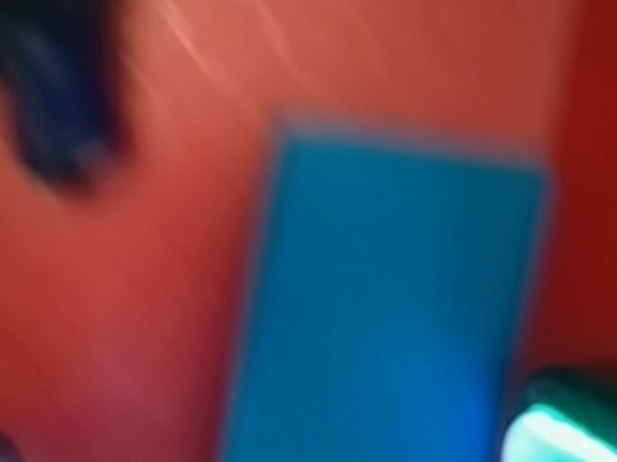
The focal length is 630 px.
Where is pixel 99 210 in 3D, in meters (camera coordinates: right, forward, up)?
(-0.029, 0.086, 0.003)

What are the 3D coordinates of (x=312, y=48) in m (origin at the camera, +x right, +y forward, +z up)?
(0.001, 0.088, 0.026)

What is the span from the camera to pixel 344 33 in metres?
0.09

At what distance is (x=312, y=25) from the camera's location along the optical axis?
0.288ft

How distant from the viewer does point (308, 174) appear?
3.04 inches

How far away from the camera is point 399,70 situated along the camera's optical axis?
9.0cm

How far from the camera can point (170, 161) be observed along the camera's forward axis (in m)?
0.09

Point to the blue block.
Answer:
(378, 395)

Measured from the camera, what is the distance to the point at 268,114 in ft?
0.29

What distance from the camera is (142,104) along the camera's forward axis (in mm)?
86

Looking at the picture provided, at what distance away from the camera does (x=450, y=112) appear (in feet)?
0.30
